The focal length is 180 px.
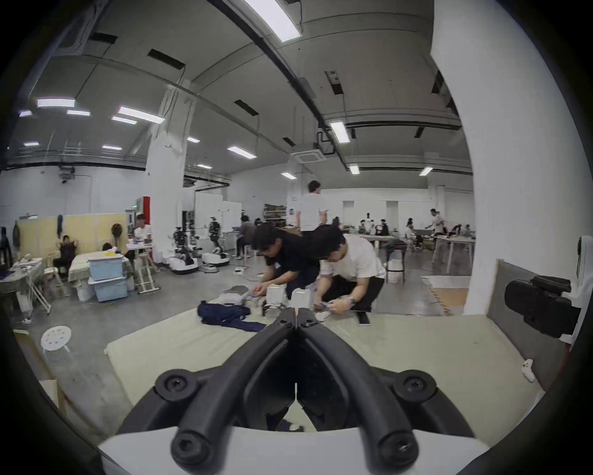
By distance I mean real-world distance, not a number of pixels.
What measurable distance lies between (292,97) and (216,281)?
5.912 m

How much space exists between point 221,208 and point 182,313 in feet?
16.056

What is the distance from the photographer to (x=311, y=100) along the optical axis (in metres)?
3.083

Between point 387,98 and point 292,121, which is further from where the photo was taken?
point 292,121

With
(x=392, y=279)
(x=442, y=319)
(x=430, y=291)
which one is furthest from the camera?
(x=392, y=279)

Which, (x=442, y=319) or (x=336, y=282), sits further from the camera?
(x=336, y=282)

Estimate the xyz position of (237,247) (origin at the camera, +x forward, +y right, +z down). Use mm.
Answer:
(4827, -1684, 275)

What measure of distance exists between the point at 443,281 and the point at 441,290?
1.711ft

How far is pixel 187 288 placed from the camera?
240.3 cm

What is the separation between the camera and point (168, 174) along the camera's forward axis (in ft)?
11.395

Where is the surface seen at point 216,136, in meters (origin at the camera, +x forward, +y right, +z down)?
(6.605, -3.659, -4.639)

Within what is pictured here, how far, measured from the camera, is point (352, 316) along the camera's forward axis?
991 millimetres

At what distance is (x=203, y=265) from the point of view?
12.246ft

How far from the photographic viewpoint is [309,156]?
5.666 meters

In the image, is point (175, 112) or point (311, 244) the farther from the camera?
point (175, 112)

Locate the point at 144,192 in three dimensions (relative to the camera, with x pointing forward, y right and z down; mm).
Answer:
(3142, -3725, -1117)

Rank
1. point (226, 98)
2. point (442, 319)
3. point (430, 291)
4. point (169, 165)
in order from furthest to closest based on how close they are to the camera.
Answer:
1. point (226, 98)
2. point (169, 165)
3. point (430, 291)
4. point (442, 319)

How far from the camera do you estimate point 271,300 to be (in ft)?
3.346

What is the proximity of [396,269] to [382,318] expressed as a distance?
2.261m

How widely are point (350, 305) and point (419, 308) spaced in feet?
5.341

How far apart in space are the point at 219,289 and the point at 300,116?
260.05 inches

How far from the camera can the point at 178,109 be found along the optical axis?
3.182 m

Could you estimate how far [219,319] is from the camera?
876 mm
